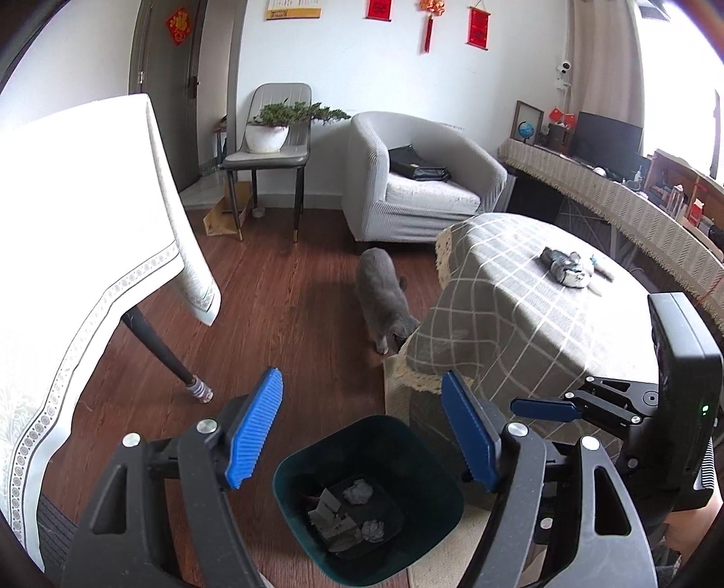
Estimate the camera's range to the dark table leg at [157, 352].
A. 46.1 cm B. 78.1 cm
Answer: A
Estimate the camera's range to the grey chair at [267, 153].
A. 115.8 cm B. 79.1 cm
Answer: A
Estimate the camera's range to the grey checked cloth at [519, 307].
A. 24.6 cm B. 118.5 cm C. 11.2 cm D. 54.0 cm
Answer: A
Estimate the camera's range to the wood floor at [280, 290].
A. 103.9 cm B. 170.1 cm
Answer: A
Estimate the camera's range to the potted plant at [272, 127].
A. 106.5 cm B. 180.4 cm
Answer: A
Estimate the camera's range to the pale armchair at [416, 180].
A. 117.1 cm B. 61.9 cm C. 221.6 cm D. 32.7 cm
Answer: A
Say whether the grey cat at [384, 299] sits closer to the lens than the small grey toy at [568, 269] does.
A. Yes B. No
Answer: B
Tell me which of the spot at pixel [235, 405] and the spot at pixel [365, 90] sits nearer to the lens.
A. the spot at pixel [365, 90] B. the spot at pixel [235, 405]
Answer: B
